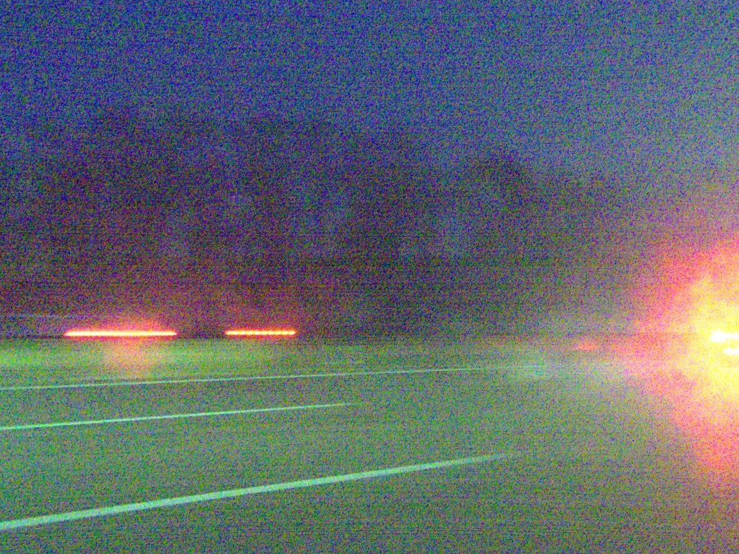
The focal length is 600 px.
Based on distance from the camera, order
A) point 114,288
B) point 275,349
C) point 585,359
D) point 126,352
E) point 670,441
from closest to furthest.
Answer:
point 670,441 → point 126,352 → point 275,349 → point 585,359 → point 114,288

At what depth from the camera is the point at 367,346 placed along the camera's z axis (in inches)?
596

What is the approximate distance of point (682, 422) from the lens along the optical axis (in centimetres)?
766

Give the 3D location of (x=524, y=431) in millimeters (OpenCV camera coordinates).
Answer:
(1926, 1844, 7215)

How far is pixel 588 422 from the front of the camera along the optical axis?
769cm

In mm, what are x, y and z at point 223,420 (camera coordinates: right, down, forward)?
(-1888, 1797, 7827)

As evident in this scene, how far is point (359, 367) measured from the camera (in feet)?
46.5

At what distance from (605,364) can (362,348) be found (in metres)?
6.57

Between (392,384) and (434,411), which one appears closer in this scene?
(434,411)

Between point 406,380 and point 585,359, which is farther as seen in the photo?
point 585,359

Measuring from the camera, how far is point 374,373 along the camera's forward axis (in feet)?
42.5

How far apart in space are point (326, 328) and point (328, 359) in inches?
128

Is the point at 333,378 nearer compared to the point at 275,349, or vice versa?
the point at 333,378

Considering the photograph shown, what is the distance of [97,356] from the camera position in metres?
12.3

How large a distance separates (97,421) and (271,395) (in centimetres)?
275

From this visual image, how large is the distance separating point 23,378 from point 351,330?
6.95 metres

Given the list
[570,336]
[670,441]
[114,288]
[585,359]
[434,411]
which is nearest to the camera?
[670,441]

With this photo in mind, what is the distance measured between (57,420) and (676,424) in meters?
7.95

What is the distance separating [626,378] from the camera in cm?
1269

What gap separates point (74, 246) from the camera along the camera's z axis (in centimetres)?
6138

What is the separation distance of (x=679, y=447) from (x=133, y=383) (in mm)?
9538

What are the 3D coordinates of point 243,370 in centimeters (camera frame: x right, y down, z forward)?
(-279, 201, 1339)

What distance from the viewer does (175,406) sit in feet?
28.5
